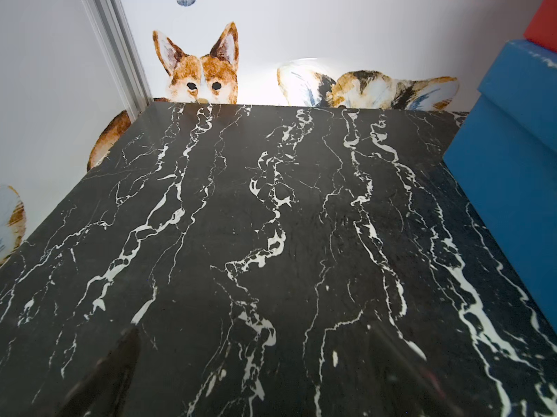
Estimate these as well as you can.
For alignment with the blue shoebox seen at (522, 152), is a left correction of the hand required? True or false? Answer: false
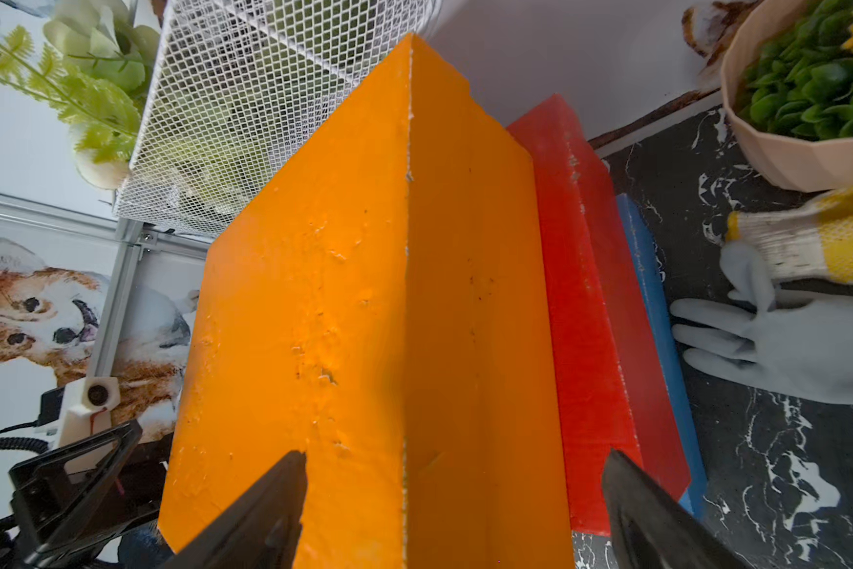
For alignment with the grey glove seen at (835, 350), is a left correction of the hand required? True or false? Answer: false
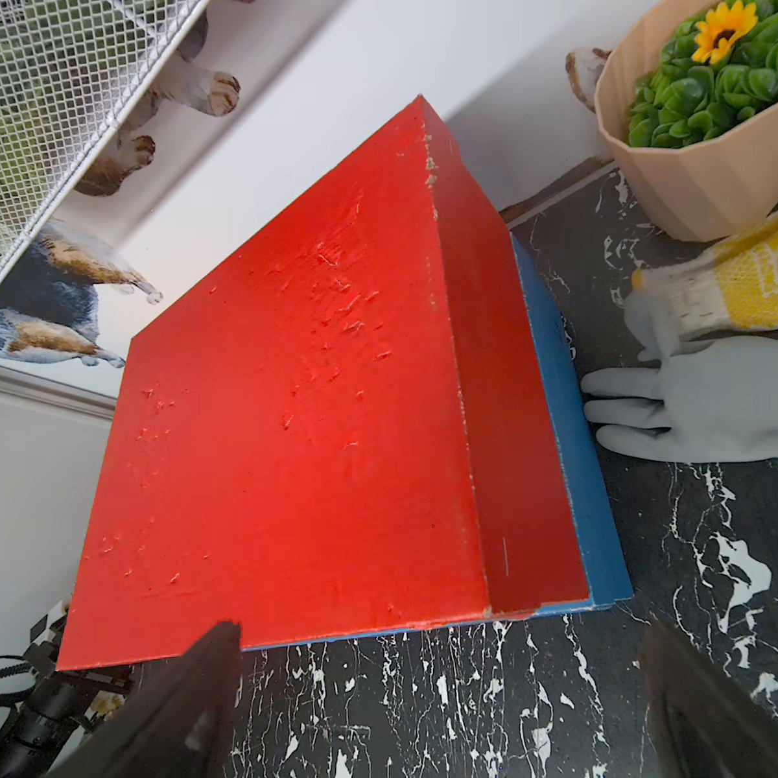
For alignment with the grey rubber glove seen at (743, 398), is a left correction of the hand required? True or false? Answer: false
